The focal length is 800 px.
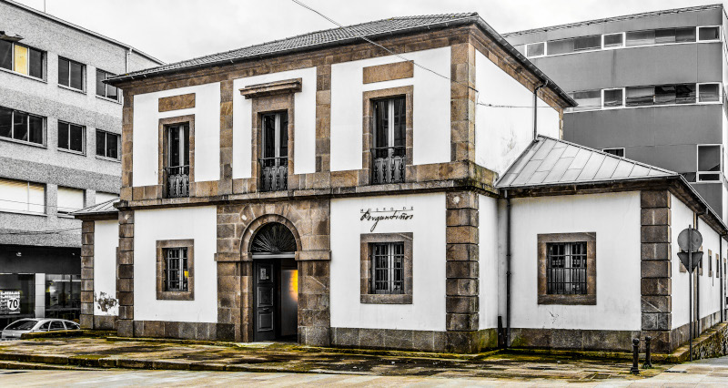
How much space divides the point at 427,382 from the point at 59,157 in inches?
1100

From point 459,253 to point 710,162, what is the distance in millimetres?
23239

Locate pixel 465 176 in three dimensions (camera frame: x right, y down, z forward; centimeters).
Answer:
(251, -44, 1978)

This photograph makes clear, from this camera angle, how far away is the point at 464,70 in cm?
1998

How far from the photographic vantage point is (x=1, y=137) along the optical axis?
1358 inches

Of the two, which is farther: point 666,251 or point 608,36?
point 608,36

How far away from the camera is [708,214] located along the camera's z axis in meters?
25.9

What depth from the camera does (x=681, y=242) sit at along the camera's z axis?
17547 millimetres

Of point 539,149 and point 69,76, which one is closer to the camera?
point 539,149

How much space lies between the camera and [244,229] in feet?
74.9

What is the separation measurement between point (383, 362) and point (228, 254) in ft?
21.9

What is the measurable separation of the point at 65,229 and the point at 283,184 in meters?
19.2

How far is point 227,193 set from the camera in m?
23.2

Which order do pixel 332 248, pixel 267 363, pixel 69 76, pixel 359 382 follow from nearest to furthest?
pixel 359 382 → pixel 267 363 → pixel 332 248 → pixel 69 76

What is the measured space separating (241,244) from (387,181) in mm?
4800

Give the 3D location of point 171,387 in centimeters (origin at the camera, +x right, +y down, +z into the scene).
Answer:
(-344, 346, 1433)

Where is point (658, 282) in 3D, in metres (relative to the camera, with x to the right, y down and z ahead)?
(7.03, 2.12, 19.12)

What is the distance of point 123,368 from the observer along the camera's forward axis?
60.8 feet

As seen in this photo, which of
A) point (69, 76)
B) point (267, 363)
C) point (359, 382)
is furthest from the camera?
point (69, 76)

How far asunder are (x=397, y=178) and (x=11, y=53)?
883 inches

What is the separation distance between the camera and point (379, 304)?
20.7m

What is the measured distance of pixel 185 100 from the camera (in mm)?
24297

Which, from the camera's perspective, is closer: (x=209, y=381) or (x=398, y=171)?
(x=209, y=381)
